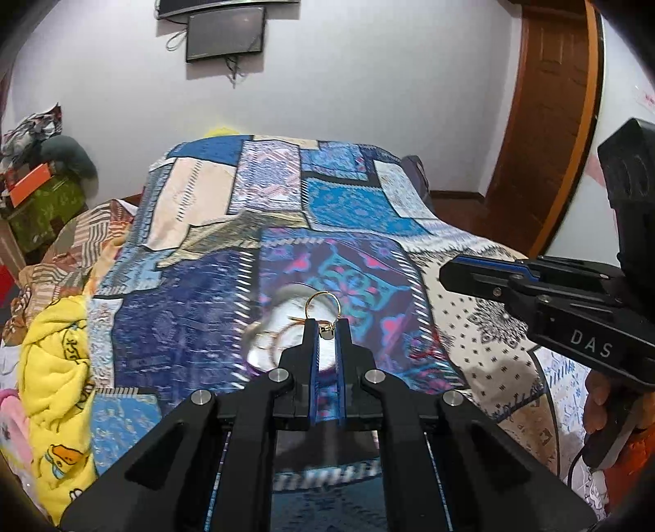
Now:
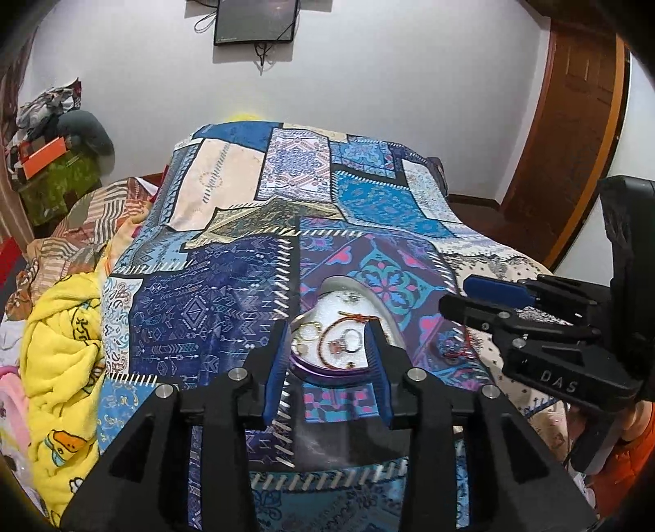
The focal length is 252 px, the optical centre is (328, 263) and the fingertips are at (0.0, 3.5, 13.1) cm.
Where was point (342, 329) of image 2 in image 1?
[294, 335]
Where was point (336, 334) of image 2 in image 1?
[289, 341]
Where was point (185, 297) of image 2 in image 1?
[157, 313]
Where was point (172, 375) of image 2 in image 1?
[149, 386]
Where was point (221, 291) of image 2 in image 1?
[187, 306]
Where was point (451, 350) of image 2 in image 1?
[417, 350]
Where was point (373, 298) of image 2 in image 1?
[330, 303]
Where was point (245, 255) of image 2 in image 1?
[209, 270]
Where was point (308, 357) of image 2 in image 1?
[262, 364]
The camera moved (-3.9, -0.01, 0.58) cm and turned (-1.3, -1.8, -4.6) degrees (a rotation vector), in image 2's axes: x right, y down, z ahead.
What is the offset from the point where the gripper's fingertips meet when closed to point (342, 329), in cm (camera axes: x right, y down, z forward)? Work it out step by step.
Same point in image 1: (294, 335)
Lens distortion: small
Corrected for the turn = (294, 335) rotated by (1.3, 1.8, 4.6) degrees = (297, 326)
Shift in x = 297 - 342 = -45 px
Pixels from centre = 297 - 328 = -31 px
Depth = (focal length * move right - pixels from centre * move ahead) / shift = (252 * (-3.9) - (-31) * 0.58) / (-45) = (-982.8 - (-17.98)) / (-45) = -964.82 / (-45) = 21.4 cm
Right of the camera = (x - centre x) * depth / focal length = (342 - 328) * 21.4 / 252 = 1.2 cm
Down from the camera = (y - centre y) * depth / focal length = (329 - 263) * 21.4 / 252 = 5.6 cm
From the fingertips = (right, down, depth) - fingertips = (1.2, 5.6, 21.4) - (0.0, 3.5, 13.1) = (1.2, 2.1, 8.3) cm
Between the fingers? no
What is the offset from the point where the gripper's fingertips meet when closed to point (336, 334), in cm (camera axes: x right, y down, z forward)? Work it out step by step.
Same point in image 1: (289, 341)
Lens distortion: small
Corrected for the turn = (289, 341) rotated by (1.3, 1.8, 4.6) degrees = (291, 331)
Shift in x = 291 - 336 = -45 px
Pixels from centre = 291 - 328 = -37 px
Depth = (focal length * move right - pixels from centre * move ahead) / shift = (252 * (-3.9) - (-37) * 0.58) / (-45) = (-982.8 - (-21.46)) / (-45) = -961.34 / (-45) = 21.4 cm
Right of the camera ~ 0.7 cm
Down from the camera ~ 6.2 cm
From the fingertips = (right, down, depth) - fingertips = (0.7, 6.2, 21.4) - (0.0, 3.5, 13.1) = (0.7, 2.7, 8.3) cm
Between the fingers? no
